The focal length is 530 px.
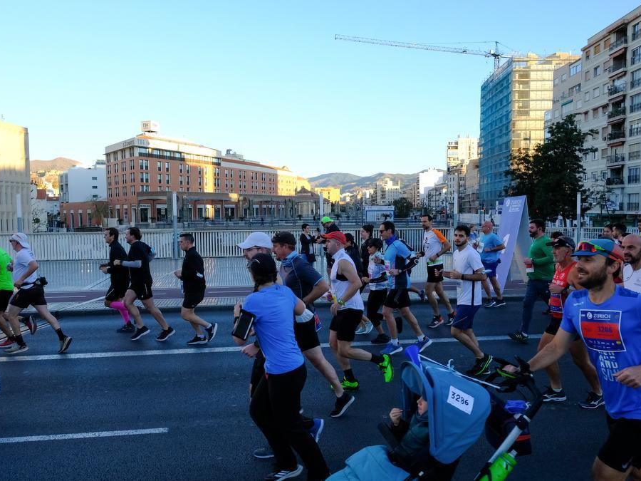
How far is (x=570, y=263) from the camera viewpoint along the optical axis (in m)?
6.41

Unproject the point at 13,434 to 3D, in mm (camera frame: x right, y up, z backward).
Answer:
(-2957, -1868, -5148)

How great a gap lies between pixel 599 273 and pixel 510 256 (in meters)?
10.5

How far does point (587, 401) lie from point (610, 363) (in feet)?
9.26

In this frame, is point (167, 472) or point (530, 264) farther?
point (530, 264)

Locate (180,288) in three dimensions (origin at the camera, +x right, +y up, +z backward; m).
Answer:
(-3.96, -1.35, -15.10)

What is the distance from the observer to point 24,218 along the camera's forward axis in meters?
56.1

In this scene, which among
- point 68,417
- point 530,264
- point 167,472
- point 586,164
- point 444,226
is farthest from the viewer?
point 586,164

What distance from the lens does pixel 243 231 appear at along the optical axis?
25.2m

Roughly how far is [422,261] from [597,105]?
43.5m

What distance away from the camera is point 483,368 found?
335 cm

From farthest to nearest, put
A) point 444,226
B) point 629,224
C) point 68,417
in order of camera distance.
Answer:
point 629,224, point 444,226, point 68,417

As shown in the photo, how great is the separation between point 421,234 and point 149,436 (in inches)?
894

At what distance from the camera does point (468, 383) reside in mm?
2800

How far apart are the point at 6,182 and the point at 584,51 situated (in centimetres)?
6416

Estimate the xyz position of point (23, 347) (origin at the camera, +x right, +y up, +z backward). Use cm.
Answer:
(-454, -164, -817)

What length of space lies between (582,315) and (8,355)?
7937 millimetres

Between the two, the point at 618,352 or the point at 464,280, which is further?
the point at 464,280

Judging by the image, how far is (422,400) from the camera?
2823mm

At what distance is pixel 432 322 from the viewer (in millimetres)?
9792

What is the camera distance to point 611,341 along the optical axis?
3.20 m

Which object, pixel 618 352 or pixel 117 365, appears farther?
pixel 117 365

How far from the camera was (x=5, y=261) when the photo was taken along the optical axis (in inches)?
314
